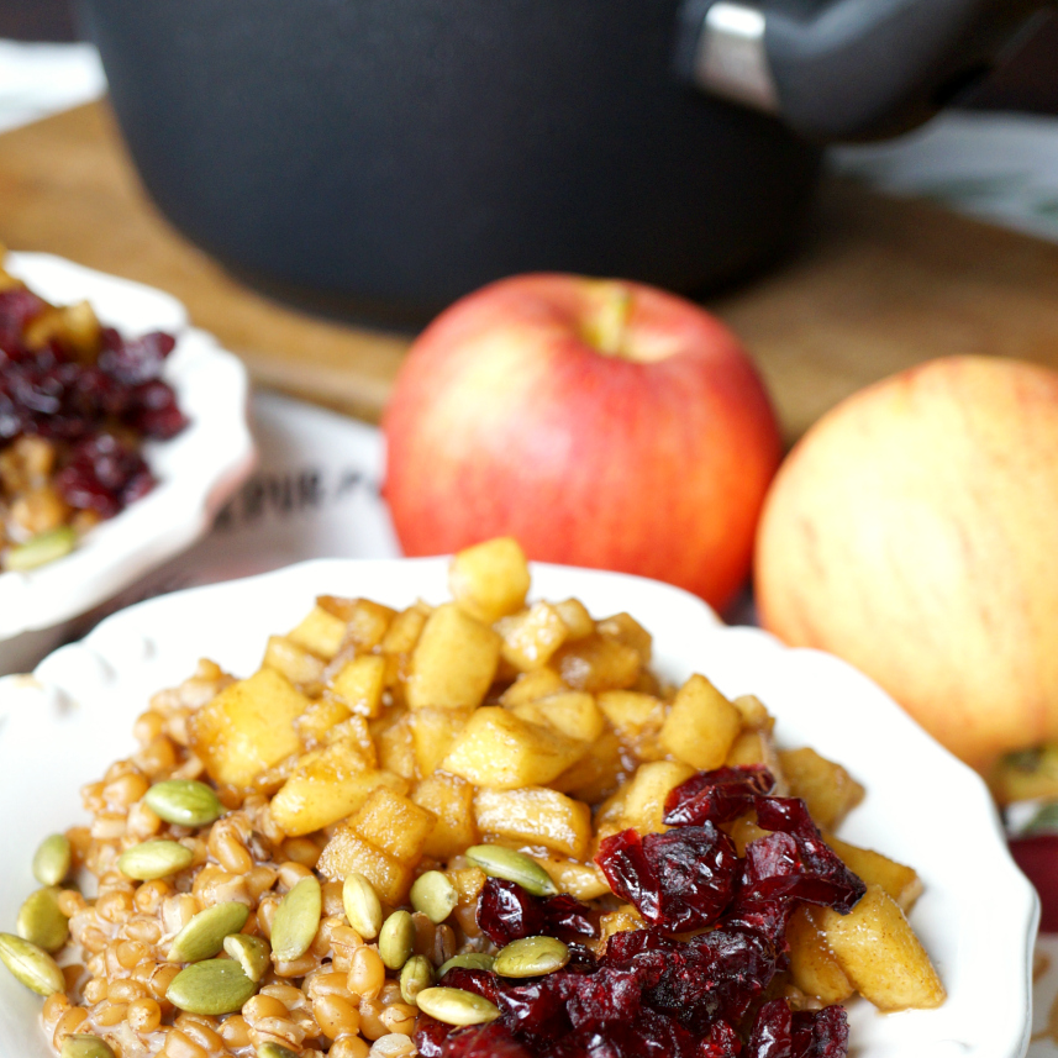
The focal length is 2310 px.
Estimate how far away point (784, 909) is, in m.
0.351
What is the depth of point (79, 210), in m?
0.638
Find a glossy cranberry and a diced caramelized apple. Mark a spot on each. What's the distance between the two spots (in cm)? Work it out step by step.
Glossy cranberry: at (672, 874), depth: about 35.0 cm
Diced caramelized apple: at (509, 752), depth: about 37.1 cm
Difference across the image: about 3.0 cm
Depth difference = 37.1 - 35.0 = 2.1 cm
Straight-line distance = sqrt(difference across the image^2 + depth difference^2) = sqrt(3.0^2 + 2.1^2) = 3.7 cm
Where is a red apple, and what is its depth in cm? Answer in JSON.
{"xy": [585, 431], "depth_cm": 47.4}
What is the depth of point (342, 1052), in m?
0.349
